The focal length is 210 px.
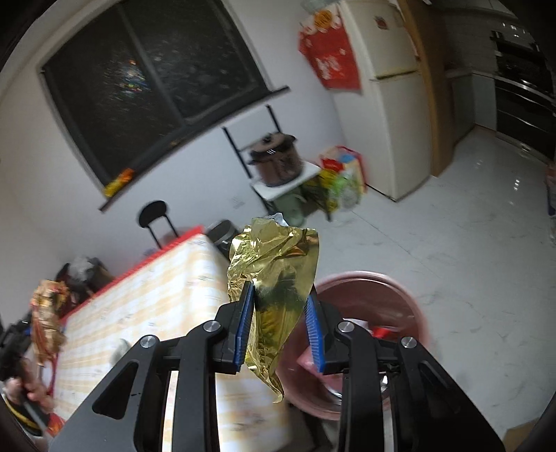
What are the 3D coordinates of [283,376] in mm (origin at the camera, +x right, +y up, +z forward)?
(10, -227, 278)

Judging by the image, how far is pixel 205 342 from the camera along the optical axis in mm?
67

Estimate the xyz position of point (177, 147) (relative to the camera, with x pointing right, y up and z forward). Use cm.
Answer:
(-64.5, 54.6, 120.4)

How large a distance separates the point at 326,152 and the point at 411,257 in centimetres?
105.6

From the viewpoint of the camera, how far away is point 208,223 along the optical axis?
1.572m

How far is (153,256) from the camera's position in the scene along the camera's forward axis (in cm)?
65.5

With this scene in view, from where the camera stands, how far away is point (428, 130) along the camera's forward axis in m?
1.107

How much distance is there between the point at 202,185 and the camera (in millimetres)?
1410

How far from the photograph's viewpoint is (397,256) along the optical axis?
1.076 meters

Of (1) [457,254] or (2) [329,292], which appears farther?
(1) [457,254]

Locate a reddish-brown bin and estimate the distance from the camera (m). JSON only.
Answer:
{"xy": [399, 298], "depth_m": 0.308}

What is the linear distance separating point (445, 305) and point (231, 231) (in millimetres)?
1357

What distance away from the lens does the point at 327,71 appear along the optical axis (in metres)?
1.074

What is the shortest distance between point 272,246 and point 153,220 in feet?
3.972

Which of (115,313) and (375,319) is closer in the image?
(375,319)

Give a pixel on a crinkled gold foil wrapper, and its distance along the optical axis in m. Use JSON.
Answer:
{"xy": [278, 250], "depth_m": 0.124}

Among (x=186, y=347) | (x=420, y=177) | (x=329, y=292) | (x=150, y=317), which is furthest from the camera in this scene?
(x=420, y=177)

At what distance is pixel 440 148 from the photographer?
1186mm

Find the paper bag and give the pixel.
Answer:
(47, 313)

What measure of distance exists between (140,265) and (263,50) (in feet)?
4.787
